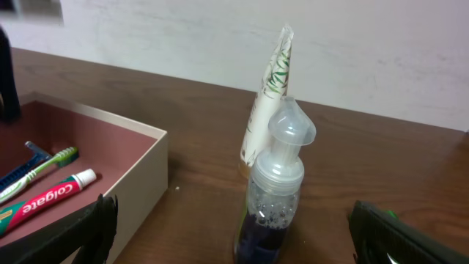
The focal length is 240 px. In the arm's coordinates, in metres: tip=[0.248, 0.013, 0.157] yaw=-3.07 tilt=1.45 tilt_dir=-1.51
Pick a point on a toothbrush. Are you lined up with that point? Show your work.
Toothbrush: pixel (64, 158)
Going straight down, the gripper lands: below the image
Offset right in the image ≈ -0.205 m
Offset up in the image ≈ 0.176 m
Image right, in the arm's axes = (cos(yaw), sin(yaw)) = (cos(-3.07), sin(-3.07)) = (-0.997, -0.072)
Image up, in the arm's axes = (-sin(yaw), cos(yaw)) = (0.072, -0.997)
Move = offset right * image right + offset up * image up = -0.205 * (-0.997, -0.072) + 0.176 * (0.072, -0.997) = (0.217, -0.161) m
New position = tip + move = (0.248, 0.013) + (0.217, -0.161) = (0.465, -0.148) m
Length of the move = sqrt(0.217^2 + (-0.161)^2) = 0.270 m
Lined up (within 0.02 m)? 0.270 >= 0.02, so no
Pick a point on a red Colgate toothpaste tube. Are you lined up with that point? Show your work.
Red Colgate toothpaste tube: pixel (17, 213)
Going straight down, the gripper lands: below the image
Offset right in the image ≈ -0.203 m
Offset up in the image ≈ 0.094 m
Image right, in the arm's axes = (cos(yaw), sin(yaw)) = (cos(-3.07), sin(-3.07)) = (-0.997, -0.072)
Image up, in the arm's axes = (-sin(yaw), cos(yaw)) = (0.072, -0.997)
Move = offset right * image right + offset up * image up = -0.203 * (-0.997, -0.072) + 0.094 * (0.072, -0.997) = (0.209, -0.079) m
New position = tip + move = (0.248, 0.013) + (0.209, -0.079) = (0.457, -0.066) m
Length of the move = sqrt(0.209^2 + (-0.079)^2) = 0.223 m
Lined up (within 0.02 m)? 0.223 >= 0.02, so no
